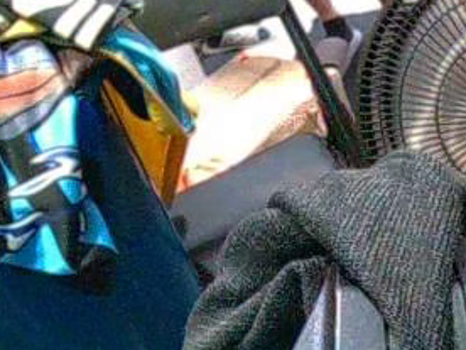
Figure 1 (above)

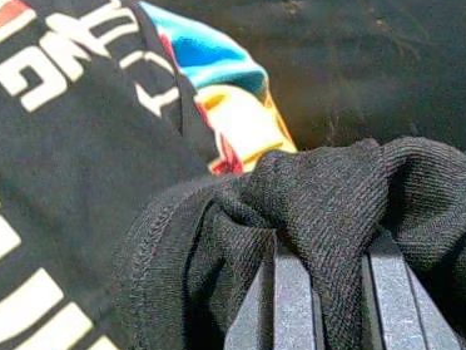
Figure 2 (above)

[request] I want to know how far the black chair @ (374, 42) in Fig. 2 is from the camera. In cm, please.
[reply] Roughly 35.4 centimeters.
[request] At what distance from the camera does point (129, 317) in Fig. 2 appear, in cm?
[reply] Roughly 11.0 centimeters.
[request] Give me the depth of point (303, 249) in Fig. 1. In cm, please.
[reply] Roughly 10.7 centimeters.
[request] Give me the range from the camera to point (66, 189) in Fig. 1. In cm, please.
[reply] Roughly 40.3 centimeters.
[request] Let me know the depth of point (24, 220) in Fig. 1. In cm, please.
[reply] Roughly 40.7 centimeters.
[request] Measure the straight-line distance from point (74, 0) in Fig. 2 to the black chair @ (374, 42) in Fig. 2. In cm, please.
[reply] Roughly 22.5 centimeters.
